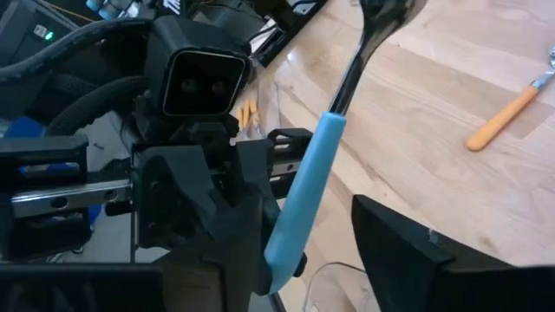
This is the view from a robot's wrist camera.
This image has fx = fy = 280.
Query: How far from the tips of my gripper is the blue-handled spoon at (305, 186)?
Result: 7 millimetres
